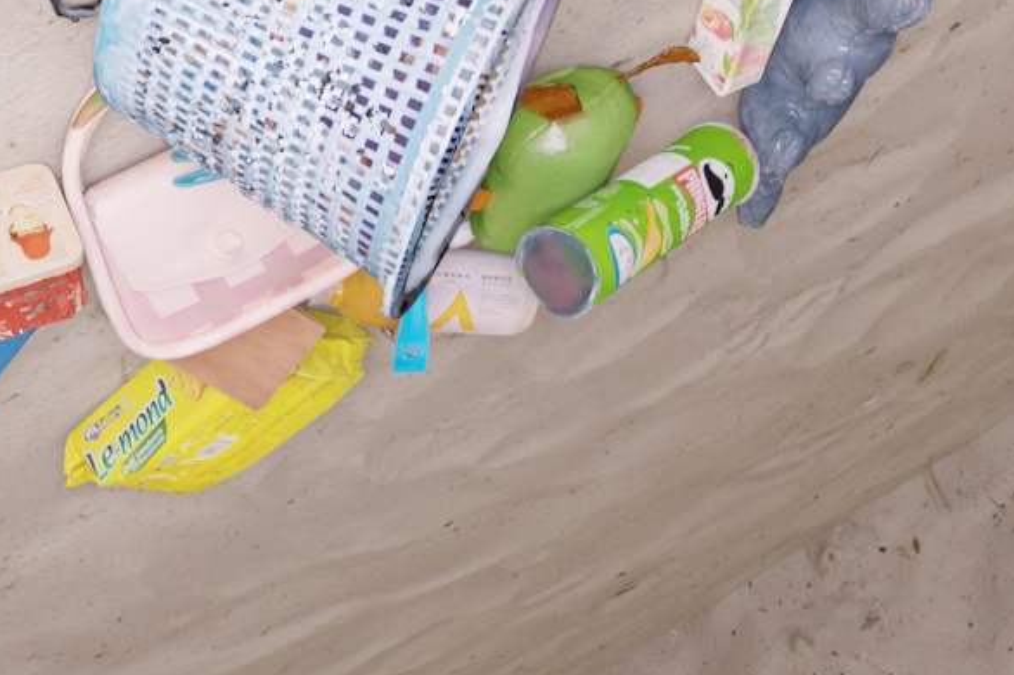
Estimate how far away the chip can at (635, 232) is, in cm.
117.4
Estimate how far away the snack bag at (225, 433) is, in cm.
131.6
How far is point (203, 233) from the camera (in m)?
0.99
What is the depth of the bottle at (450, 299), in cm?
127.3
